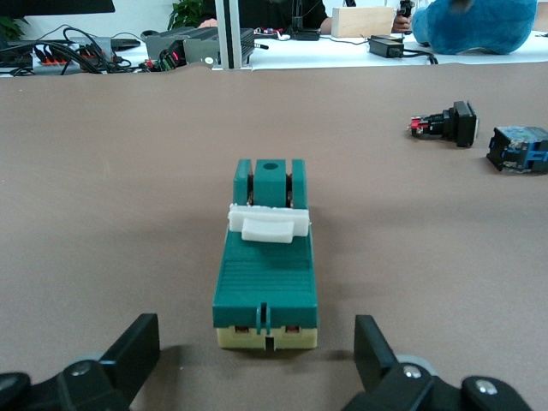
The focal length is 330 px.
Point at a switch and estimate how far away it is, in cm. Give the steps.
Pixel: (267, 257)
Endpoints: (223, 255), (312, 255)
Size in the image = 312 - 223 = 89 px
Real size: about 4.2 cm
Depth = focal length * real size / size in the image = 330 * 4.2 / 89 = 15.6 cm
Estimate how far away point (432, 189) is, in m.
0.26
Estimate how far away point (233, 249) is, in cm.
16.0
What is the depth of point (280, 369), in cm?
14.0
